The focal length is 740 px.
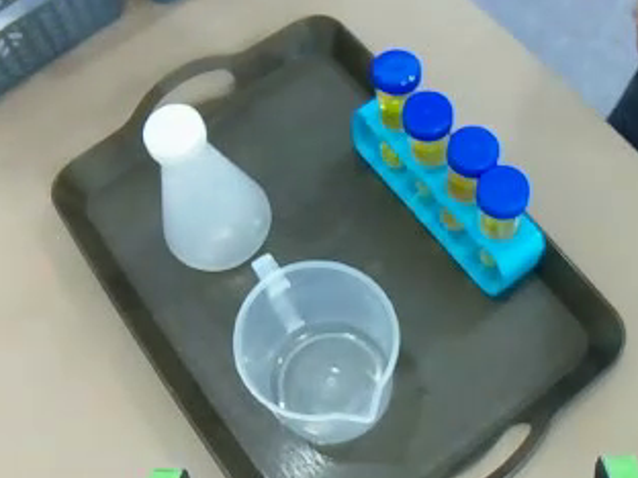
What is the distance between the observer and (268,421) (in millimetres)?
515

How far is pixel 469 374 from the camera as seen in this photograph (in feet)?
1.695

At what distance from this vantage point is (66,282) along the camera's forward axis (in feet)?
1.912

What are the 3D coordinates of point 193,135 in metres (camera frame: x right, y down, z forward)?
(-0.079, -0.064, 0.456)

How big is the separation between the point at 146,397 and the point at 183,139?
201 millimetres

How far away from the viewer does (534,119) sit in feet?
1.988

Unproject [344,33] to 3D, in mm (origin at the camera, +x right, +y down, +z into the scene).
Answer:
(20, -176, 621)

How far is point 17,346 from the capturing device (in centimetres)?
56.4

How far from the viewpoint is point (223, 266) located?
1.837 ft

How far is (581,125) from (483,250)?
0.184 metres

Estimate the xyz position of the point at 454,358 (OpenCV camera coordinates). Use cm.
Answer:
(9.7, 8.6, 52.2)

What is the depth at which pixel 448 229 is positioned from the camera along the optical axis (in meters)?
0.543

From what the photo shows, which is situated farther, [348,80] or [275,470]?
[348,80]

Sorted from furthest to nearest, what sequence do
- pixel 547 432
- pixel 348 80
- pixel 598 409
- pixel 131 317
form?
pixel 348 80, pixel 131 317, pixel 598 409, pixel 547 432

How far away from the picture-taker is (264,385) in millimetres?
460

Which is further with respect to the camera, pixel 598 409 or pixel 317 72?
pixel 317 72

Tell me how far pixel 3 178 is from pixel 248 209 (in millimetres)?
257

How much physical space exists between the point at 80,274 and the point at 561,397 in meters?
0.383

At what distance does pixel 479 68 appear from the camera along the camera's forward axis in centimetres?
63.3

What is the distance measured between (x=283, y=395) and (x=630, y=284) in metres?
0.276

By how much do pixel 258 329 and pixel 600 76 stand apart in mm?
1513

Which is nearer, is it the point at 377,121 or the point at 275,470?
the point at 275,470

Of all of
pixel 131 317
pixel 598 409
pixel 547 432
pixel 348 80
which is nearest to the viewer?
pixel 547 432
